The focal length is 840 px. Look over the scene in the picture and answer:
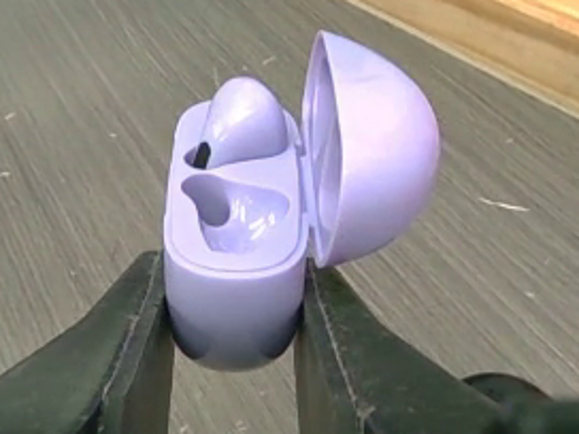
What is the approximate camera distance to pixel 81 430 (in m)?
0.074

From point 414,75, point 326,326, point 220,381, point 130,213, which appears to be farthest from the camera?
point 414,75

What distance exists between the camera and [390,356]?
98 millimetres

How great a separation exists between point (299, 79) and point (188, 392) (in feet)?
0.783

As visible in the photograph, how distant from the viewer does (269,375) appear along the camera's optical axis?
35.6 cm

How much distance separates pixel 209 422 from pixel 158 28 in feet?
1.043

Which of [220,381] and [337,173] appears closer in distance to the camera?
[337,173]

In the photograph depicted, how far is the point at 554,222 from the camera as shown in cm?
42.5

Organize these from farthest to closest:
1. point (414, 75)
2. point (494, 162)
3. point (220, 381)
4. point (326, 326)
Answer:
point (414, 75), point (494, 162), point (220, 381), point (326, 326)

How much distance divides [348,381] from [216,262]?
30 millimetres

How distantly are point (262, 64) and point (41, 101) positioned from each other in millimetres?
141

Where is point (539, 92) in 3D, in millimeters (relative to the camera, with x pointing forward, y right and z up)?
(500, 148, 74)

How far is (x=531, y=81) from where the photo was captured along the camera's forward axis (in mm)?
501

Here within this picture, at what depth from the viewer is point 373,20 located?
0.573m

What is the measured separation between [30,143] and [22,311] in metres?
0.129

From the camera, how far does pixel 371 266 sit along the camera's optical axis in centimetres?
40.2

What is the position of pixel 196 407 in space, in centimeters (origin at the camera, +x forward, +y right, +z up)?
(34.4, -3.8, -7.7)

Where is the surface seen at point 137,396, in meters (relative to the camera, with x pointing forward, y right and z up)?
(0.097, -0.018, -0.021)

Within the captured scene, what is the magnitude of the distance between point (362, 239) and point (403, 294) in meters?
0.284

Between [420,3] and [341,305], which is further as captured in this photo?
[420,3]

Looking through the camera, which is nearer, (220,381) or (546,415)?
(546,415)

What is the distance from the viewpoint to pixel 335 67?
12.0 cm

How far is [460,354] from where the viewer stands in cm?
36.5
